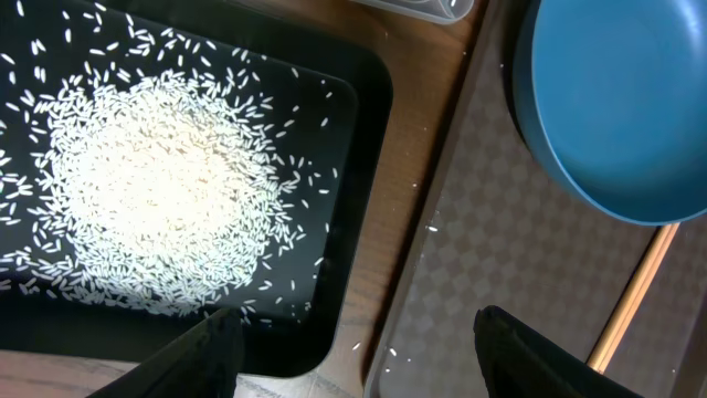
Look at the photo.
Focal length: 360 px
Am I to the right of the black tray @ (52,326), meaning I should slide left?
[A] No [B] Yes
[B] Yes
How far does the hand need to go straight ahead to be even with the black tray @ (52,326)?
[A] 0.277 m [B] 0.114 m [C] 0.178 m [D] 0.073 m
[D] 0.073 m
